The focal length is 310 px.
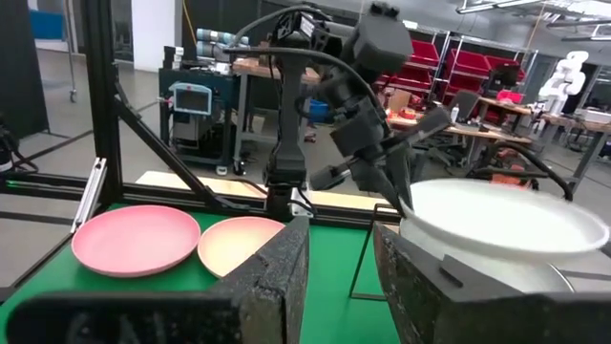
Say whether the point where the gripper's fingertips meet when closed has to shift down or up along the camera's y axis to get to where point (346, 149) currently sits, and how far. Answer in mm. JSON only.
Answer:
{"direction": "up", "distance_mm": 45}

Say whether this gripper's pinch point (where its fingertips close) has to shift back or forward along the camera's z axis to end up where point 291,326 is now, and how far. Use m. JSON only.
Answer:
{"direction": "back", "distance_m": 0.037}

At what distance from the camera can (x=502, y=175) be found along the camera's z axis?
8.952 feet

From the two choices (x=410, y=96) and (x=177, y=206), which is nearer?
(x=177, y=206)

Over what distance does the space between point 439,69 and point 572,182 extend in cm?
198.5

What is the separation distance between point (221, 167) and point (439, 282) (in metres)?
2.807

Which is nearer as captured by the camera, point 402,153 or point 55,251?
point 402,153

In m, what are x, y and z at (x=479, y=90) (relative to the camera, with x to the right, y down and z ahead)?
(2.232, -1.072, 3.965)

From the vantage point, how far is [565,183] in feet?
9.473

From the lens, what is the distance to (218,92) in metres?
2.441

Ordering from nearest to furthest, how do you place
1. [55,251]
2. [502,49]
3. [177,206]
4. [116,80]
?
[55,251]
[116,80]
[177,206]
[502,49]

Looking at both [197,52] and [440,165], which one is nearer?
[197,52]

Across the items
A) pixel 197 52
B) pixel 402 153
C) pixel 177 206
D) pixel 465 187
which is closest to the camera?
pixel 402 153

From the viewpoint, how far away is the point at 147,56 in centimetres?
440.1

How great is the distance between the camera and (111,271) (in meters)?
0.445

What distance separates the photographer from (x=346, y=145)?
341 millimetres

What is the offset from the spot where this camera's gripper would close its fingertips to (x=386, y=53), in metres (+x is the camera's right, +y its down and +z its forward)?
(0.071, -0.141, 0.209)

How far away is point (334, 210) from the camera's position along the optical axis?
0.752 meters

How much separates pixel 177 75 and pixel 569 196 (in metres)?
3.679

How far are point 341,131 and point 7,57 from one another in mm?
3202

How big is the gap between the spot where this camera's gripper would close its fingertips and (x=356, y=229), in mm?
626

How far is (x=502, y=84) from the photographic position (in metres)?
3.843

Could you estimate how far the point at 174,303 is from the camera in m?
0.036

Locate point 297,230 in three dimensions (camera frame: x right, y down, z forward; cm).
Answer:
(-0.3, 1.7, 9.1)

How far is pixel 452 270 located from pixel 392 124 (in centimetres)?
284.0

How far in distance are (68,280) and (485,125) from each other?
371.2cm

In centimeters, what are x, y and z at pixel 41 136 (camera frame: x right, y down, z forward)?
(-239.3, -33.5, 275.9)
